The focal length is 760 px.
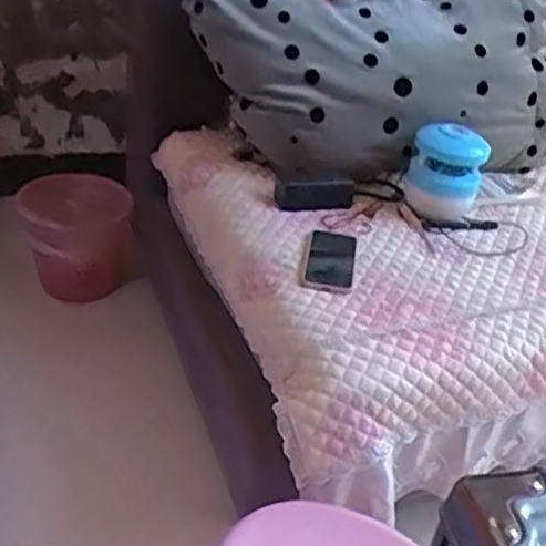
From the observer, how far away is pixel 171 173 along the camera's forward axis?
1.375 metres

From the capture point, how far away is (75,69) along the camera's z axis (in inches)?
70.74

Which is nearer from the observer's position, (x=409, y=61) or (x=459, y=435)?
(x=459, y=435)

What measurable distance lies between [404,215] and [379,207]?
0.148ft

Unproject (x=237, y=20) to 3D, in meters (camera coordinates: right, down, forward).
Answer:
(-0.055, -0.398, 1.227)

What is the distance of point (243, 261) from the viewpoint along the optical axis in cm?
115.6

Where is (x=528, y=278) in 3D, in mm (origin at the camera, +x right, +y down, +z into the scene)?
(400, 8, 1171)

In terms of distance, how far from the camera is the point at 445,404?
1.005m

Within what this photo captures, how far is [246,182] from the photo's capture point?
128.4cm

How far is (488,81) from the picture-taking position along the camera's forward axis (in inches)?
52.32

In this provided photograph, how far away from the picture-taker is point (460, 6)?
1.345 meters

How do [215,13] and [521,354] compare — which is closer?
[521,354]

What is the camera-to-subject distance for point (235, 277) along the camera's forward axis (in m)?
1.177

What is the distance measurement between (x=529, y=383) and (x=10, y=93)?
1333 mm

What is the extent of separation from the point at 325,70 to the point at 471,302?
1.598 ft

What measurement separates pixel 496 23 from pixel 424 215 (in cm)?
37.8

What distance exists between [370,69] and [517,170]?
362 mm

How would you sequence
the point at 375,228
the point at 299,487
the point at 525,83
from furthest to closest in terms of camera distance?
the point at 525,83 → the point at 375,228 → the point at 299,487

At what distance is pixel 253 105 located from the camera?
1.265 m

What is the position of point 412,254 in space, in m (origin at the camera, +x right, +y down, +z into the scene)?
(0.222, -0.030, 1.199)

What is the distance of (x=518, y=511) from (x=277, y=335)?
0.661 meters

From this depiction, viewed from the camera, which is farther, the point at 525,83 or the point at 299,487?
the point at 525,83

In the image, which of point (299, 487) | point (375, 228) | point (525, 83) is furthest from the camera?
point (525, 83)
